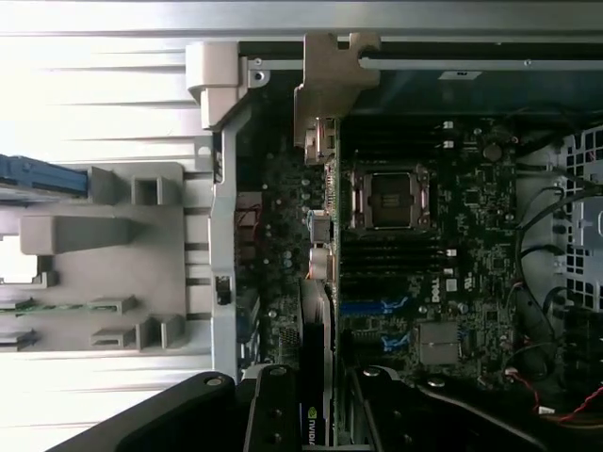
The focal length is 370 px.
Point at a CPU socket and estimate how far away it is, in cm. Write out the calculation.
Location: (390, 195)
Endpoints: (351, 197), (428, 197)
Apparent span = 428 - 351 = 77 px
True span ≈ 8.3 cm
Depth = focal length · true span / apparent span = 370 · 8.3 / 77 = 39.9 cm
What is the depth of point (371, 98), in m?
0.351
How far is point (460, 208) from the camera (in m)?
0.408
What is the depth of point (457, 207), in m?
0.408
